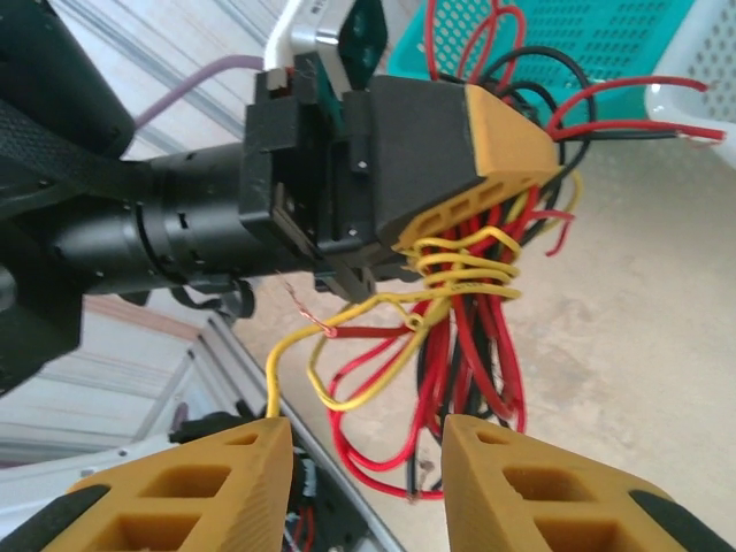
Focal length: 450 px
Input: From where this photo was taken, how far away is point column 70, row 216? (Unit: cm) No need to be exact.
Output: The depth is 17 centimetres.
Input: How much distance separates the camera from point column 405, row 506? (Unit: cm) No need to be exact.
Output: Roughly 40 centimetres from the viewpoint.
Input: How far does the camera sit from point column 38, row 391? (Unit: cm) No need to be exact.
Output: 60 centimetres, roughly.
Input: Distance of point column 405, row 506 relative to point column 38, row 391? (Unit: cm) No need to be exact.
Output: Roughly 51 centimetres in a straight line.
